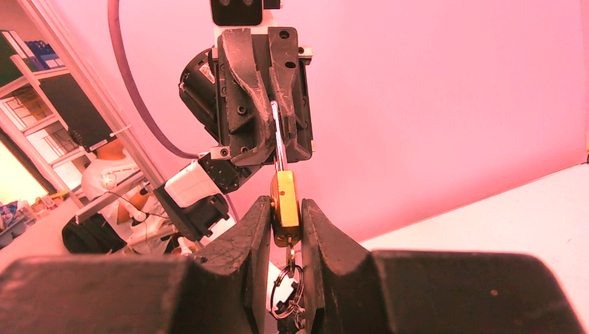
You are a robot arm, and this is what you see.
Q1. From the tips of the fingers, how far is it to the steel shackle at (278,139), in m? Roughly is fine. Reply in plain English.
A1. The steel shackle at (278,139) is 0.03m away.

